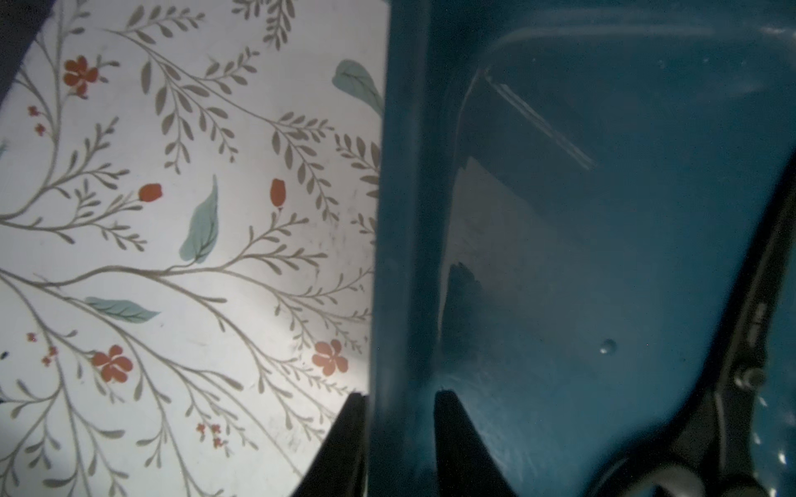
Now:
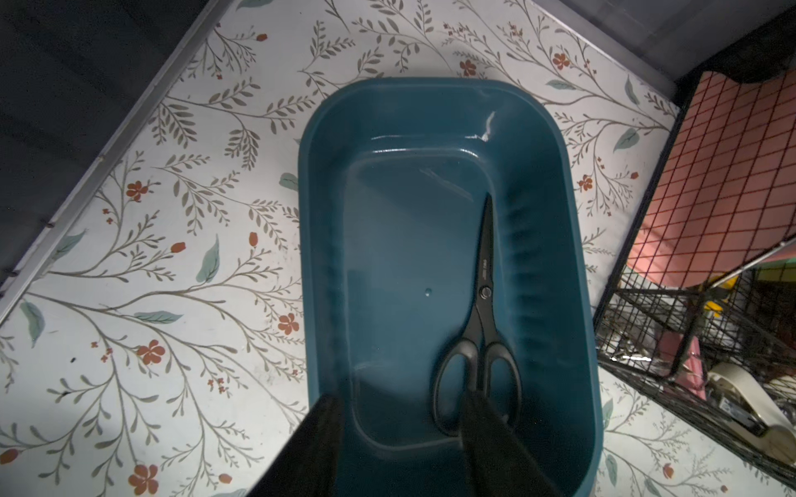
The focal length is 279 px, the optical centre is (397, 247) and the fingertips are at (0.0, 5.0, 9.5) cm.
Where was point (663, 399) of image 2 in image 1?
out of view
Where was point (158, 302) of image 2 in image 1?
[120, 285]
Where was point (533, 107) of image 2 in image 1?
out of view
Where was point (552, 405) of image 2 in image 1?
out of view
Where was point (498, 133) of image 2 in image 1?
out of view
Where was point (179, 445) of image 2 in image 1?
out of view
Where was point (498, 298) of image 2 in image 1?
[768, 386]
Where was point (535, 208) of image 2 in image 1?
out of view
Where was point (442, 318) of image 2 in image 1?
[626, 401]
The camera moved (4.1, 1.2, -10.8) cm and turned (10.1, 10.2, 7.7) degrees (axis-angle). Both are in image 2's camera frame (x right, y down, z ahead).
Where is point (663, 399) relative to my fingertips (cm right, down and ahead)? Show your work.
Match in image 1: out of view, so can't triangulate
Estimated depth ~ 23.1 cm
Right of the camera ~ 22.1 cm
Down from the camera ~ 11.8 cm
Offset = (right, down, depth) - fingertips = (22.1, 11.8, 23.1) - (0.0, 5.0, 9.5) = (22.1, 6.8, 13.6) cm
Is that point where the fingertips would close? no
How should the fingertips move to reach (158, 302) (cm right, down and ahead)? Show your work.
Match in image 1: (120, 285)
Lens distortion: small
With the camera's turn undone = (120, 285) rotated by (-10.1, -10.2, -7.7) degrees = (-11, 406)
Shift in x = -11 - 158 = -169 px
Pixels from centre = -11 - 397 = -408 px
Depth = (focal length * move right - pixels from centre * move ahead) / shift = (279 * 4.1 - (-408) * (-10.8)) / (-169) = (1143.9 - 4406.4) / (-169) = -3262.5 / (-169) = 19.3 cm
Right of the camera ~ -16.6 cm
Down from the camera ~ 3.6 cm
Offset = (right, down, depth) - fingertips = (-16.6, 3.6, 19.3) - (0.0, 5.0, 9.5) = (-16.6, -1.4, 9.8) cm
Is that point where the fingertips would close? no
